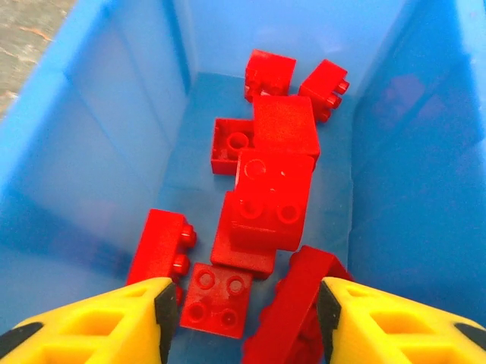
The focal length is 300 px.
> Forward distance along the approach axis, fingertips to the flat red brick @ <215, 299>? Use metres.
0.037 m
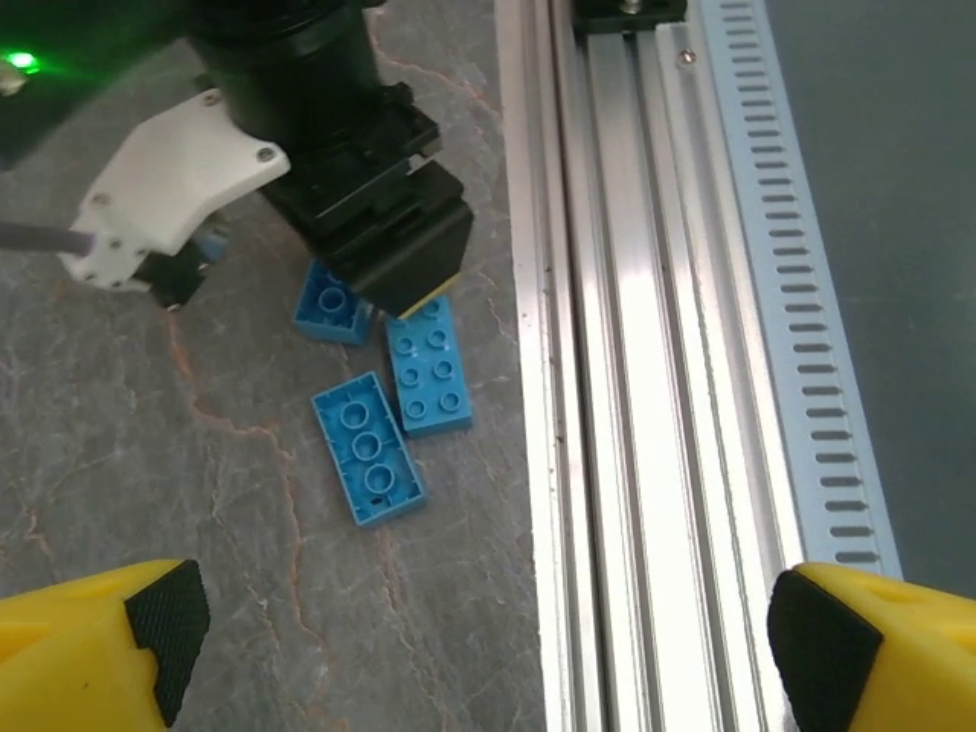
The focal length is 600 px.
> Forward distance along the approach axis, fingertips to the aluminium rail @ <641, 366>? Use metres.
0.202 m
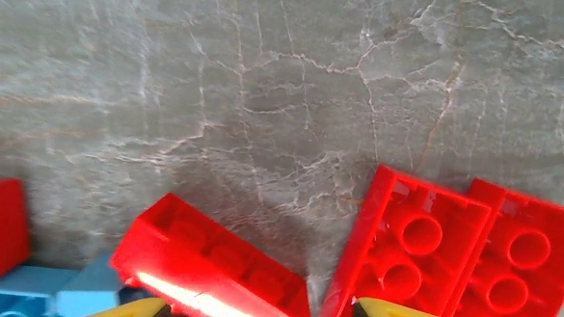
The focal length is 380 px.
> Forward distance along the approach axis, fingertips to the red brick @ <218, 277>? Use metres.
0.020 m
